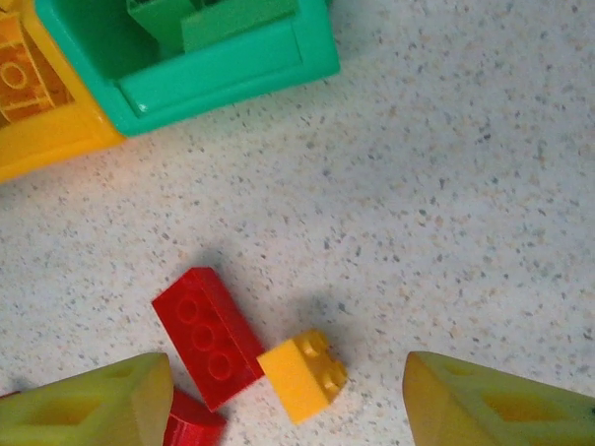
**Question:** To give the red lego at pixel x=213, y=338 more sideways clearance from the yellow lego at pixel x=304, y=377, which way should the red lego at pixel x=213, y=338 be slid in the image, right or left? Return JSON.
**Answer:** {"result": "left"}

**Question:** After rotating the image a quarter turn to the right, would the yellow lego at pixel x=304, y=377 sit below or above the red lego at pixel x=213, y=338? Return JSON.
**Answer:** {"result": "below"}

